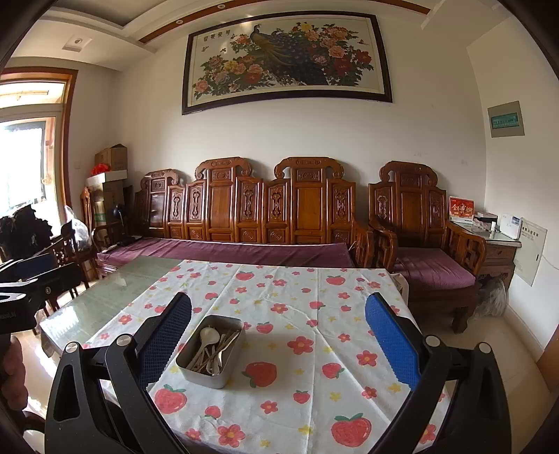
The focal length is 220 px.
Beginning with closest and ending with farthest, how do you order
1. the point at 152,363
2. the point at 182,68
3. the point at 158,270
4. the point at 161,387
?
the point at 152,363
the point at 161,387
the point at 158,270
the point at 182,68

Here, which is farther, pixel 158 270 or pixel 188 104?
pixel 188 104

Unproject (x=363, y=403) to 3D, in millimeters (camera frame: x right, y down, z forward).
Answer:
(180, 353, 323)

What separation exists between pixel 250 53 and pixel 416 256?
2.064 m

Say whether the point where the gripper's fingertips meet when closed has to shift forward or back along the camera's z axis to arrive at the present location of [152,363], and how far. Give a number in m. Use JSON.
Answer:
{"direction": "back", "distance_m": 0.062}

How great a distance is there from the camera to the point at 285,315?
0.655 metres

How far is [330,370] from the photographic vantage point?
1.415ft

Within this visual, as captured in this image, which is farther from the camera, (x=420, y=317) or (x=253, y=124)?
(x=253, y=124)

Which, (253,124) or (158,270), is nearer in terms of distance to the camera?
(158,270)

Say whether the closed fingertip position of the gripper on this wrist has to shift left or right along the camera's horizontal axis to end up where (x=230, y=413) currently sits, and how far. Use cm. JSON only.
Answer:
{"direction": "left", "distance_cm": 9.8}

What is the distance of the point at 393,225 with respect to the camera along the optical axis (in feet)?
4.777

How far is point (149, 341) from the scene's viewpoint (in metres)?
0.070

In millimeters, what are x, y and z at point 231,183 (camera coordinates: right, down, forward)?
(-376, -418, 1674)

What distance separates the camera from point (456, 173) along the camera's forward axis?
1.312 metres

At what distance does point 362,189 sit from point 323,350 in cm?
134.6

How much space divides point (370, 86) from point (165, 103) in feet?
6.134

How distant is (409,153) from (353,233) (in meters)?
0.816

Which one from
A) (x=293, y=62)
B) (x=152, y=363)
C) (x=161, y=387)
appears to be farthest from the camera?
(x=293, y=62)

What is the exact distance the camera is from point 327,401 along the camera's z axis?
0.346 m

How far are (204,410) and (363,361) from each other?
38.8cm

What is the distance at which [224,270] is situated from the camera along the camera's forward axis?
970mm

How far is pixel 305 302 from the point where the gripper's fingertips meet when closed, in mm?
626

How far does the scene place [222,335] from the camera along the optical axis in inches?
21.23

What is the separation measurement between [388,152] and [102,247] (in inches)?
101.09

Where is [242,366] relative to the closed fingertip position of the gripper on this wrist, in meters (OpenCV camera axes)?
(-0.087, 0.283, 0.322)

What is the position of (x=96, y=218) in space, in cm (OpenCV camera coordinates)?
(-184.1, -17.2, 160.6)

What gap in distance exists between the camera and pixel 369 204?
4.918 ft
